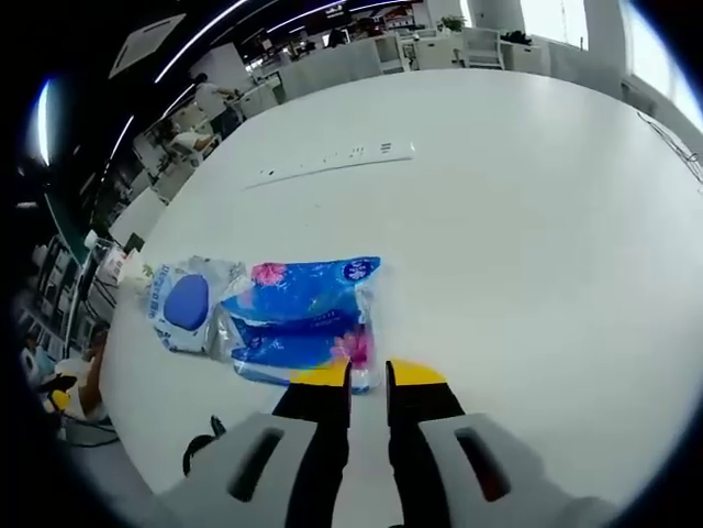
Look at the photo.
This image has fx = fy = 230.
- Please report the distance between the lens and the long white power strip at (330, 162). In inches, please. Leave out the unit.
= 13
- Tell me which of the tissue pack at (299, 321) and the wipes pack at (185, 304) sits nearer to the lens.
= tissue pack
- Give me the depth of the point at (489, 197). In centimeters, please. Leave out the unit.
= 20
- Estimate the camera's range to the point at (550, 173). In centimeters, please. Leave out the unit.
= 20
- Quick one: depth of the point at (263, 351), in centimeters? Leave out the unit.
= 16
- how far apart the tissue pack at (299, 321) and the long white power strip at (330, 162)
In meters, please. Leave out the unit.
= 0.25
